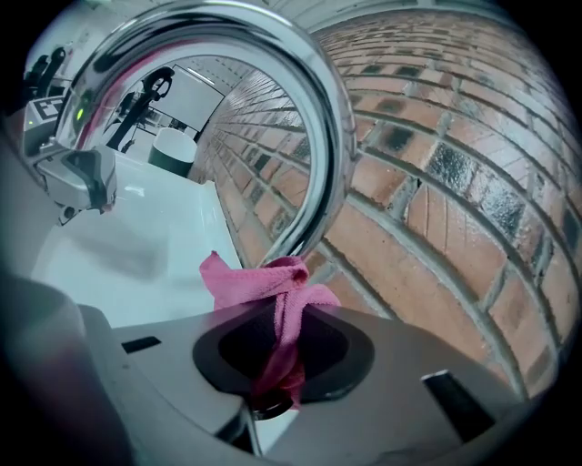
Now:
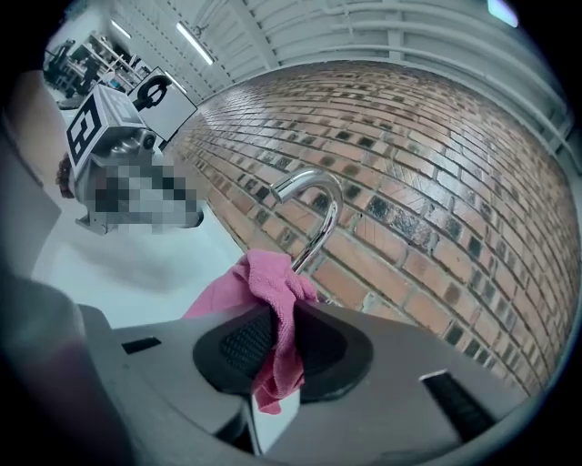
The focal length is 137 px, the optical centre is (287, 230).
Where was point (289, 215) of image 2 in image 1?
[287, 188]
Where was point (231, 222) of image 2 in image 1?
[229, 204]
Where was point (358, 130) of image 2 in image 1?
[393, 61]
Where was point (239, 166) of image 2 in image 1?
[246, 137]
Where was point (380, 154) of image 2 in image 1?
[435, 83]
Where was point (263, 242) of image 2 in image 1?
[253, 230]
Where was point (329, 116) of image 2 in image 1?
[350, 56]
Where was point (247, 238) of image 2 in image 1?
[239, 224]
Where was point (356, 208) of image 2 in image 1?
[407, 168]
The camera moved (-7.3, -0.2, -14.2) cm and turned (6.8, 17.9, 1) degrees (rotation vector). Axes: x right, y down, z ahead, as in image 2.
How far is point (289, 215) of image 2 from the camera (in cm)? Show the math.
In image 1: (287, 188)
Lens distortion: small
Corrected for the turn = (287, 188) rotated by (-6.8, -17.9, -1) degrees = (243, 204)
Shift in x = 243 − 289 = -46 px
Pixels from centre = 243 − 287 = -44 px
Depth = (focal length × move right − pixels from centre × move ahead) / shift = (137 × (-7.3) − (-44) × (-14.2)) / (-46) = (-1000.1 − 624.8) / (-46) = -1624.9 / (-46) = 35.3 cm
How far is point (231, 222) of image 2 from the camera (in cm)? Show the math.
In image 1: (229, 204)
Lens distortion: small
Corrected for the turn = (229, 204) rotated by (-6.8, -17.9, -1) degrees = (170, 219)
Shift in x = 170 − 231 = -61 px
Pixels from centre = 170 − 287 = -117 px
Depth = (focal length × move right − pixels from centre × move ahead) / shift = (137 × (-7.3) − (-117) × (-14.2)) / (-61) = (-1000.1 − 1661.4) / (-61) = -2661.5 / (-61) = 43.6 cm
